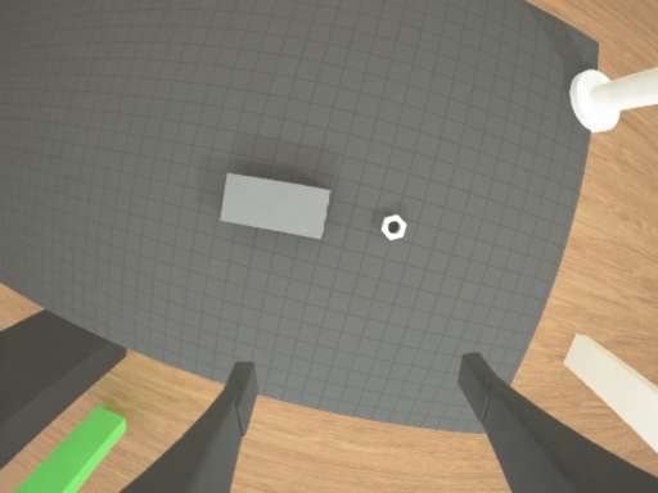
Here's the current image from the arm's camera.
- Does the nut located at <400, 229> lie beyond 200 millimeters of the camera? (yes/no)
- Yes.
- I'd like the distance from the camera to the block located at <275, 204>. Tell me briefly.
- It's about 372 millimeters away.
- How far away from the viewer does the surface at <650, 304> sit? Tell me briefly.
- The camera is 1244 millimeters from the surface at <650, 304>.
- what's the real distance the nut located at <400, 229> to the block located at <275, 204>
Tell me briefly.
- I get 148 millimeters.
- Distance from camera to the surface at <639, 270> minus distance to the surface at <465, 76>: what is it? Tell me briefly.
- Approximately 846 millimeters.
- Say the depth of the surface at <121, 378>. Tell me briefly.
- Depth: 1419 millimeters.
